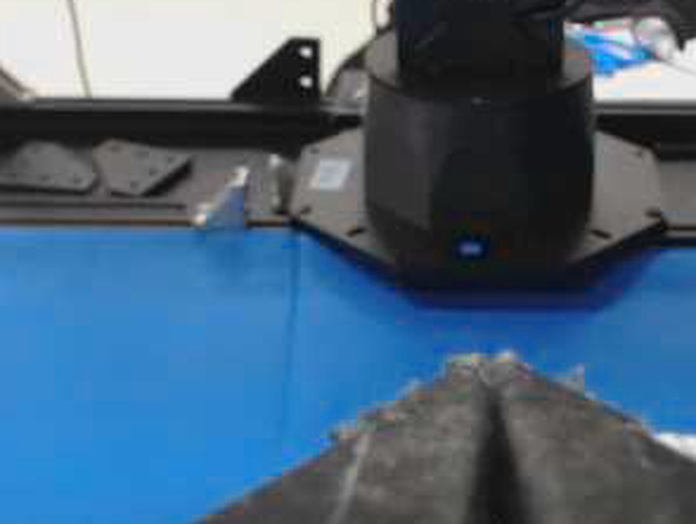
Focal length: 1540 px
### Tell me the distance from the viewpoint to the spot at pixel (675, 382).
A) 12.1 inches
B) 24.2 inches
C) 48.2 inches
D) 96.1 inches
B)

### distance camera the spot at pixel (628, 174)
A) 45.5 inches
B) 29.2 inches
B)

### Distance between the spot at pixel (628, 174) and the spot at pixel (638, 202) please
1.2 inches

### How far away does the spot at pixel (638, 202) sit from the point where this was shot?
A) 28.2 inches
B) 13.9 inches
A)

### the spot at pixel (446, 292) further than 20 inches from cam
A) Yes
B) No
A)

